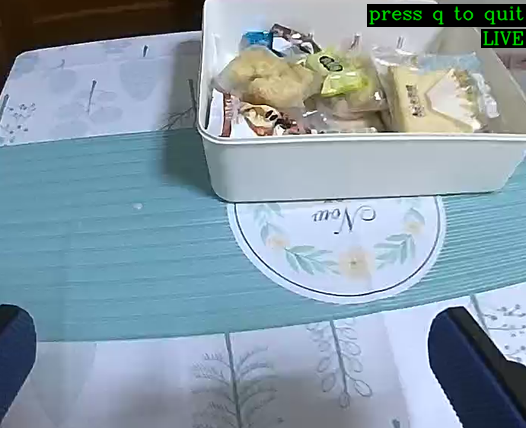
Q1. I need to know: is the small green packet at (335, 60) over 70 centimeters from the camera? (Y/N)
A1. N

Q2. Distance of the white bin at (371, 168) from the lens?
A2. roughly 39.0 centimeters

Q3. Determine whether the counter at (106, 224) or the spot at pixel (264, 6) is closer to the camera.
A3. the counter at (106, 224)

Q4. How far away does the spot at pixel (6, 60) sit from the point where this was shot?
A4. roughly 156.4 centimeters

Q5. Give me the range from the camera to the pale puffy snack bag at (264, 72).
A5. roughly 42.9 centimeters

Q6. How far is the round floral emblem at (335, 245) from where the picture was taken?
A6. roughly 40.0 centimeters

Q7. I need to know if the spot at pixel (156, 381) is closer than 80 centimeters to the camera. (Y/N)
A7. Y

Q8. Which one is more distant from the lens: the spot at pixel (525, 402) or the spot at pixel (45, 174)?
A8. the spot at pixel (45, 174)

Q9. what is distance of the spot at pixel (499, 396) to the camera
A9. roughly 7.9 centimeters

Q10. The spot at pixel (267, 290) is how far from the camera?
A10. roughly 37.2 centimeters

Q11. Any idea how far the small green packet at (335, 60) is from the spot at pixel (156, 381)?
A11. roughly 34.9 centimeters

